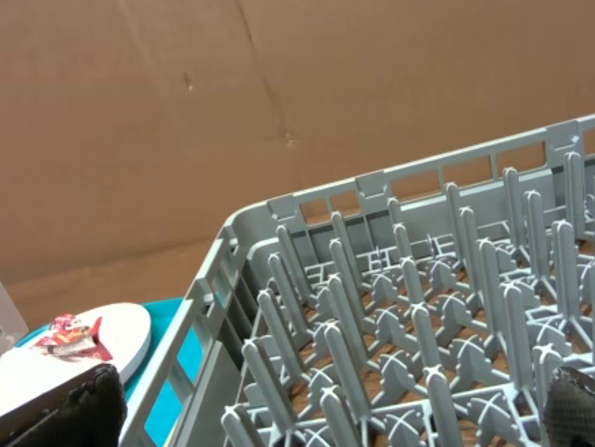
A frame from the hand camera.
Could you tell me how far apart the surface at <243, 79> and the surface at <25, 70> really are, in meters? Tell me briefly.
Around 0.314 m, point to point.
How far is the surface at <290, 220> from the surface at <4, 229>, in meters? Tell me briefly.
Somewhere around 0.585 m.
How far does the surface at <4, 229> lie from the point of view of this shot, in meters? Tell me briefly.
Somewhere near 0.789 m.
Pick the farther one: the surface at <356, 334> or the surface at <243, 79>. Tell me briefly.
It's the surface at <243, 79>.
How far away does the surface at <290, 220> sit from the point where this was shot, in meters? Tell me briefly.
It's roughly 0.471 m from the lens.
